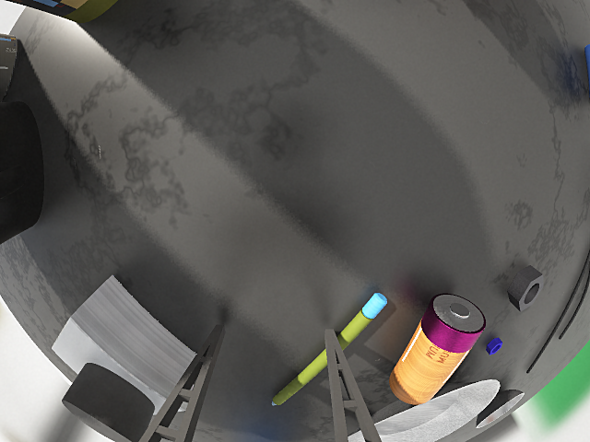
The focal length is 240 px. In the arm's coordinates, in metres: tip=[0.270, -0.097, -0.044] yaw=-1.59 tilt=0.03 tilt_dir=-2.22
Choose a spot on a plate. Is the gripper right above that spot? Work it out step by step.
Plate: pixel (431, 413)
Spot straight below the gripper: (274, 327)
Offset right in the image ≈ 0.153 m
Offset up in the image ≈ -0.151 m
Image right, in the arm's axes = (cos(yaw), sin(yaw)) = (cos(-1.59), sin(-1.59)) = (-0.019, -1.000)
Image up, in the arm's axes = (-sin(yaw), cos(yaw)) = (1.000, -0.019)
Move = offset right · image right + offset up · image up = 0.153 · (-0.019, -1.000) + (-0.151) · (1.000, -0.019) = (-0.154, -0.150) m
Target = tip + move = (0.270, -0.097) + (-0.154, -0.150) = (0.116, -0.247) m
Distance to move = √((-0.154)² + (-0.150)²) = 0.215 m
Lined up (within 0.02 m)? 0.215 ≥ 0.02, so no
